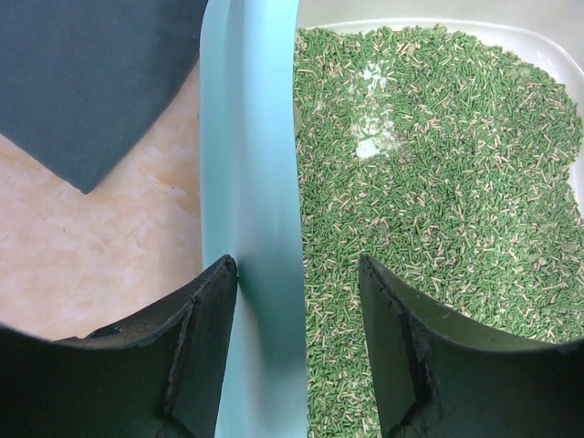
By how much, and which way, is the green litter @ (439, 141) off to the side of the gripper in m?
Answer: right 0.112
Tell me the sideways offset of the dark sheet @ (92, 70) relative to the end effector. (Unit: m)
Answer: left 0.139
0.3 m forward along the gripper axis — would that still leave it short of the dark sheet @ (92, 70)?
Answer: no
Tell me the distance from the viewpoint to the green litter @ (439, 141). (Unit: m) Digits only.
Answer: 0.284
